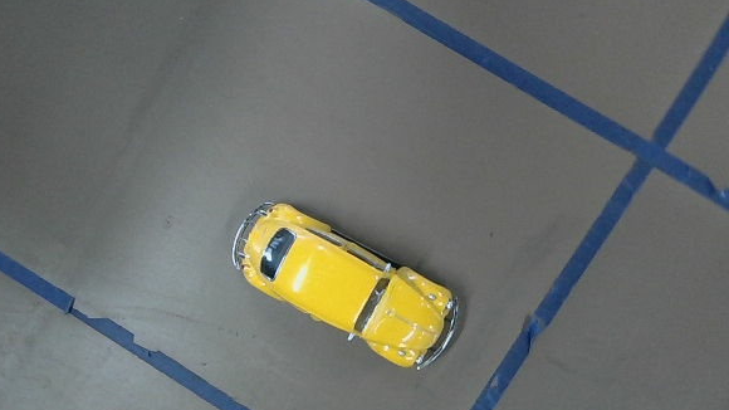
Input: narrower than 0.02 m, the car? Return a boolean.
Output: False
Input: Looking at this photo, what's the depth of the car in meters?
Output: 0.289 m
